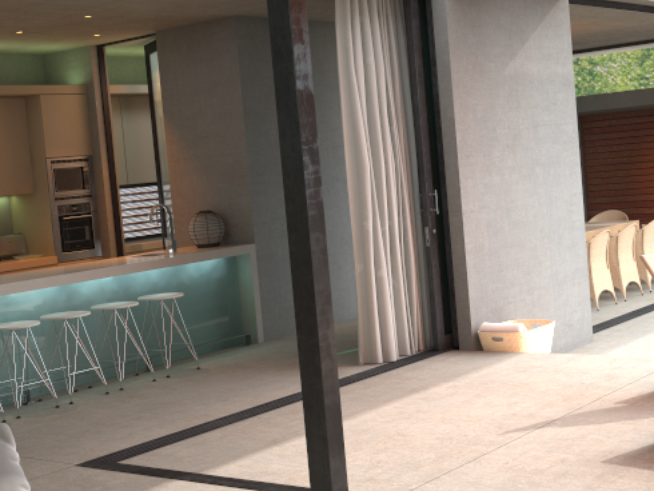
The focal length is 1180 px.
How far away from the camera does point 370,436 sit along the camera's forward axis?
6740 millimetres

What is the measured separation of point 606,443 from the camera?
6182 millimetres

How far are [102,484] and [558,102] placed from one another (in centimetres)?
623

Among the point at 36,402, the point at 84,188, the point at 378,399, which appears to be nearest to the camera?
the point at 378,399

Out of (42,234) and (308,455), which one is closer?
(308,455)

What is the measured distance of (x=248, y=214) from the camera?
10.6 m

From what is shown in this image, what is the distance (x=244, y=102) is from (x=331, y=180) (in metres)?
1.43

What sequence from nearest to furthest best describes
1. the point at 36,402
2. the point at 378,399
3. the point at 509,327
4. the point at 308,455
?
1. the point at 308,455
2. the point at 378,399
3. the point at 36,402
4. the point at 509,327

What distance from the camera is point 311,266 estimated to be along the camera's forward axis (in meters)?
5.18

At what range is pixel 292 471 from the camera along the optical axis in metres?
6.10

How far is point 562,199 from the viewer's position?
10740 millimetres

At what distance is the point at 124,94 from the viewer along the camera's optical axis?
1231 centimetres

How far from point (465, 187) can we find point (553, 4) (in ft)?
7.72

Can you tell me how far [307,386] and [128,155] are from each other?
7.69m

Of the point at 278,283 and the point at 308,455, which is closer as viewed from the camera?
the point at 308,455

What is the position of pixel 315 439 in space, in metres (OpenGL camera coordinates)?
(-0.05, -0.87, -5.27)

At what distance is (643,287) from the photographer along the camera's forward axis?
1469 centimetres

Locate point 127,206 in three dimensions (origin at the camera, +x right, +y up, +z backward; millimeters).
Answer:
(-2253, 445, -13208)

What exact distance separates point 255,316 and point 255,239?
70 centimetres

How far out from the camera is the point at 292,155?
17.0ft

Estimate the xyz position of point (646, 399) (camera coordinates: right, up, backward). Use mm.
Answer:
(1901, -919, -7148)

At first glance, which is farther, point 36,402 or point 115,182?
point 115,182

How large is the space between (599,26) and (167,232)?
6.23 m
